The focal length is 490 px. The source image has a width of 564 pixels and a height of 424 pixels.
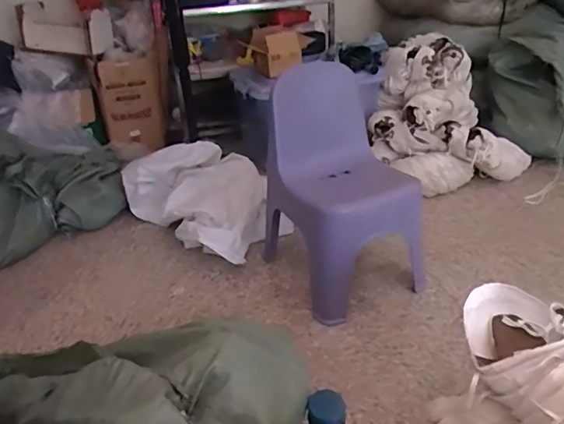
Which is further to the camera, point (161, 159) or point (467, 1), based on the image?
point (467, 1)

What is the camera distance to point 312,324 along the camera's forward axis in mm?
1220

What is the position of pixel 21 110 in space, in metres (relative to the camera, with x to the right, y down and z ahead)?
(-0.769, -0.299, 1.455)

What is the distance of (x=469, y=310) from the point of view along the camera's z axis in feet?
2.786

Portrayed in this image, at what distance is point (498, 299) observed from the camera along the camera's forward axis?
0.850 m

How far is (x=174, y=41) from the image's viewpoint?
162.2 centimetres

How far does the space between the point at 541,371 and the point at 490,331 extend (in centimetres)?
12.9

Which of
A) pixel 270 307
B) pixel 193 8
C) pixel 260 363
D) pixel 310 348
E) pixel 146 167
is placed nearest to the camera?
pixel 260 363

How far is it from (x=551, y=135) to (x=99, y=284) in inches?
64.20

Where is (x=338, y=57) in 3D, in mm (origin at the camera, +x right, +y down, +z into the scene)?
(207, -572, 1826)

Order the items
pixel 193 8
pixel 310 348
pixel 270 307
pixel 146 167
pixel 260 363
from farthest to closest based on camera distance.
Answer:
pixel 193 8
pixel 146 167
pixel 270 307
pixel 310 348
pixel 260 363

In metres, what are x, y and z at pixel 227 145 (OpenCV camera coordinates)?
(-0.213, -0.261, 1.934)

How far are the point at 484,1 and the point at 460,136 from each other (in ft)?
1.964

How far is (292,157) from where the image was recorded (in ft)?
4.125

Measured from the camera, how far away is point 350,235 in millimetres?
1229

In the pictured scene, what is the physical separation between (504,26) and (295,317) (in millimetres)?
1580

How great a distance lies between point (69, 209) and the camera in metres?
1.460

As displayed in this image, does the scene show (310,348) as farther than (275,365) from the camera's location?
Yes

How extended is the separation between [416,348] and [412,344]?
0.013 meters

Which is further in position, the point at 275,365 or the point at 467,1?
the point at 467,1

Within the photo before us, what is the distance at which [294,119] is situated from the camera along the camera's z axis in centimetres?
123.5

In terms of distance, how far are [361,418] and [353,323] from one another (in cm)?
26.4

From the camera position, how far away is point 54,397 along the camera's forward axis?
0.780 meters
